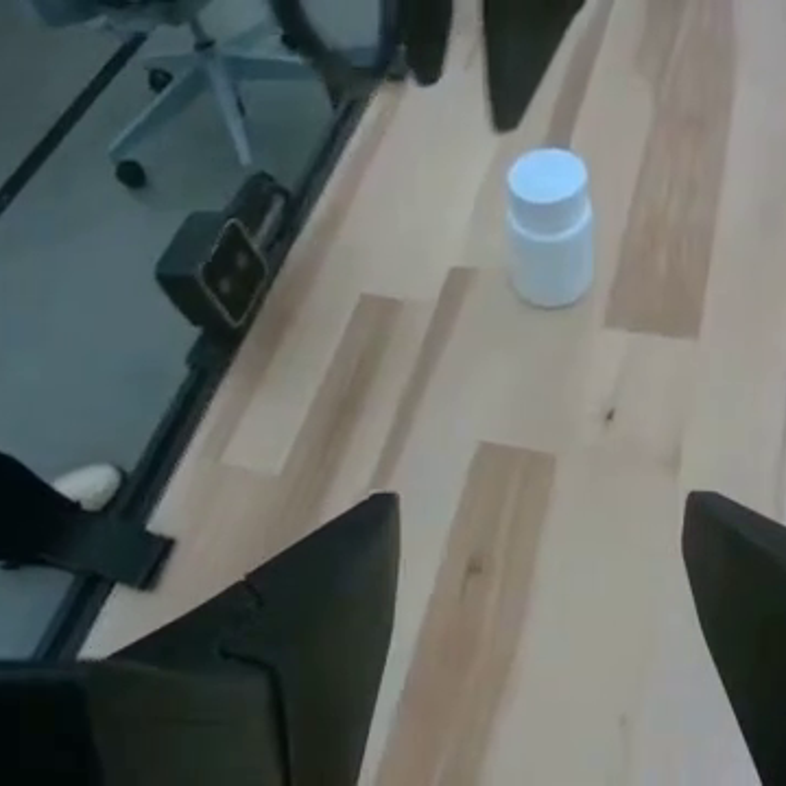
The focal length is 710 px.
how far do the fingers have to go forward to get to the white cap at (x=549, y=177)
No need to be exact. Reply in plain English. Answer: Looks like 9in.
need the TCP aimed at the white cap at (x=549, y=177), camera frame up or down? Reply in plain English. Answer: I'd say up.
Gripper needs to go left or right to reach the white cap at (x=549, y=177)? Reply in plain English. Answer: The answer is right.
